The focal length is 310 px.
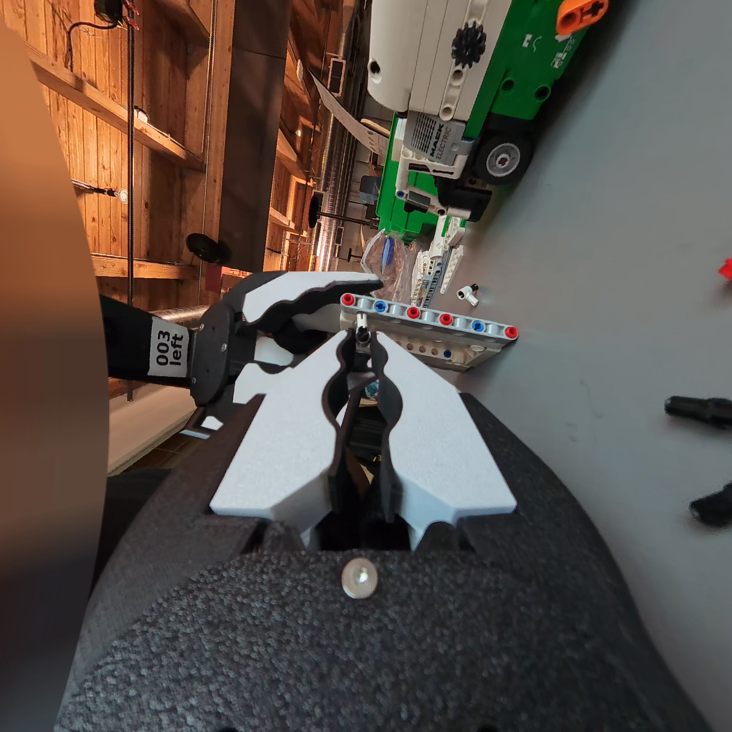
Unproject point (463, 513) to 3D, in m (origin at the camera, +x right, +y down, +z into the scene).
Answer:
(0.020, 0.030, 0.063)

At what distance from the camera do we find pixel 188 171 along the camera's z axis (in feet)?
12.268

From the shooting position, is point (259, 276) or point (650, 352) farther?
point (259, 276)

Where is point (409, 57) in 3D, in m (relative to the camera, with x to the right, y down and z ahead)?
(0.020, -0.140, 0.140)

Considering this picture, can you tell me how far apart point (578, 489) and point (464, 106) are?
0.587 feet

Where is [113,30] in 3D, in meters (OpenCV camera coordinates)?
(-2.108, -2.798, 2.563)

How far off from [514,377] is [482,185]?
15.2cm

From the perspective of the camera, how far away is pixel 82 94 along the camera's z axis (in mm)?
2219

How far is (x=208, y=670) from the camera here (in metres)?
0.041

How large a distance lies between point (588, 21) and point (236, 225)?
449.5 cm

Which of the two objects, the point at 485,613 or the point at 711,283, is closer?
the point at 485,613

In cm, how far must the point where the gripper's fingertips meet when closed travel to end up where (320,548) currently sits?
12.3

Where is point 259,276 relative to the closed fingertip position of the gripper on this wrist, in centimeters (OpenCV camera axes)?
(-6.8, -4.2, 4.6)

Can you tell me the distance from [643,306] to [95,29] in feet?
13.697

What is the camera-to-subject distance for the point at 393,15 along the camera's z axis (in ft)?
0.422

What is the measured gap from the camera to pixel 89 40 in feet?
7.898

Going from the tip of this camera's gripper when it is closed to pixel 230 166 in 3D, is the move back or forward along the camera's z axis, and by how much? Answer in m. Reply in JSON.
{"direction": "forward", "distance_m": 3.594}

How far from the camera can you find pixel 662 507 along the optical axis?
0.067m

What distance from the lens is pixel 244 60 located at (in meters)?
3.462

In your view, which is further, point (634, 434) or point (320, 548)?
point (320, 548)

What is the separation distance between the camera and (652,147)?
3.56 inches

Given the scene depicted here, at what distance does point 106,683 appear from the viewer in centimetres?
4.0

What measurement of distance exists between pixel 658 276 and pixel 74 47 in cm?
398.5

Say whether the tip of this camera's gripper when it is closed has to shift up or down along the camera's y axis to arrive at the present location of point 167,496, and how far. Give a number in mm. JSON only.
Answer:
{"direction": "down", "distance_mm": 43}

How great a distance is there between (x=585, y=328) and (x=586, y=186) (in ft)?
0.197

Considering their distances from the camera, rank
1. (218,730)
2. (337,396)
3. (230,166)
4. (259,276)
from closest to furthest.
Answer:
1. (218,730)
2. (337,396)
3. (259,276)
4. (230,166)

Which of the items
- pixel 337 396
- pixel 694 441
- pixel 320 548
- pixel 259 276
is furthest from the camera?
pixel 259 276
